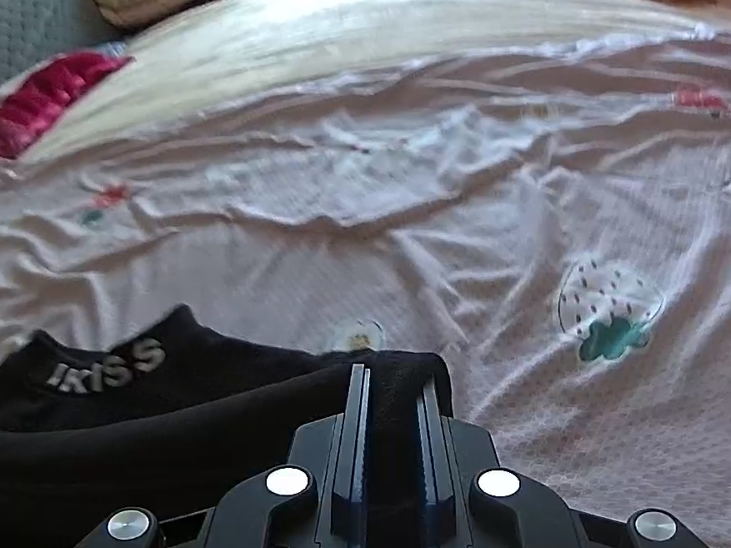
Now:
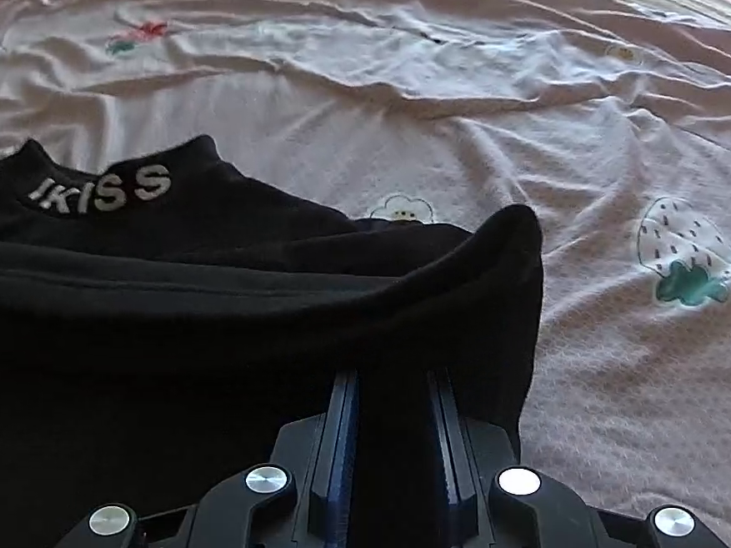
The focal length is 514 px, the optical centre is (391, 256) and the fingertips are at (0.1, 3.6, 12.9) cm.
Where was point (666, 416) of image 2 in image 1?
[601, 463]
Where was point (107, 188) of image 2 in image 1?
[113, 367]
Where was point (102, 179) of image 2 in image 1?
[107, 360]
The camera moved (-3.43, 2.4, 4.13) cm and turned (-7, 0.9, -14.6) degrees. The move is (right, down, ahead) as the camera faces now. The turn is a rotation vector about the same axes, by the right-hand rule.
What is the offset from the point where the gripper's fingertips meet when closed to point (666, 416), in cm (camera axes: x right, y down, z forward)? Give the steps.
Same point in image 1: (601, 463)
Lens distortion: too large to triangulate
Depth ≈ 15.2 cm
Right of the camera ≈ 9.5 cm
Down from the camera ≈ 5.5 cm
From the fingertips = (right, down, depth) − fingertips = (9.5, 5.5, 15.2) − (0.1, 3.6, 12.9) = (9.4, 1.9, 2.3) cm
Between the fingers? no
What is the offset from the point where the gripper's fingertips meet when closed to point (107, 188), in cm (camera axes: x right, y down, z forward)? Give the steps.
Same point in image 1: (113, 367)
Lens distortion: too large to triangulate
Depth ≈ 23.3 cm
Right of the camera ≈ -14.5 cm
Down from the camera ≈ -3.5 cm
From the fingertips = (right, down, depth) − fingertips = (-14.5, -3.5, 23.3) − (0.1, 3.6, 12.9) = (-14.6, -7.1, 10.4) cm
Between the fingers? no
